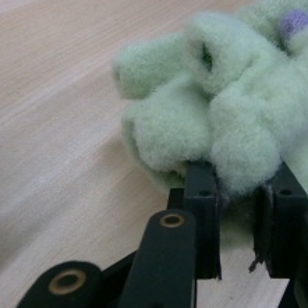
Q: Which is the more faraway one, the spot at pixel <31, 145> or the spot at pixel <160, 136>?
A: Looking at the spot at pixel <31, 145> and the spot at pixel <160, 136>, the one further back is the spot at pixel <31, 145>.
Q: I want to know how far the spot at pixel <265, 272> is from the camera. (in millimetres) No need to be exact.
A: Relative to the camera, the spot at pixel <265, 272> sits at a depth of 132 millimeters.
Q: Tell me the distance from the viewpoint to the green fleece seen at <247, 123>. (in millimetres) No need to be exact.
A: The z-distance from the camera to the green fleece seen at <247, 123> is 75 millimeters.
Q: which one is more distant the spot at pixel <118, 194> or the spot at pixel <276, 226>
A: Of the two, the spot at pixel <118, 194> and the spot at pixel <276, 226>, the farther is the spot at pixel <118, 194>.
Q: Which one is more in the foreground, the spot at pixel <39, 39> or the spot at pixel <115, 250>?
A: Looking at the spot at pixel <39, 39> and the spot at pixel <115, 250>, what sits nearer the lens is the spot at pixel <115, 250>.
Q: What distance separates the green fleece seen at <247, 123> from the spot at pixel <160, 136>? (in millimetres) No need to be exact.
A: The Euclidean distance from the green fleece seen at <247, 123> to the spot at pixel <160, 136> measures 25 millimeters.
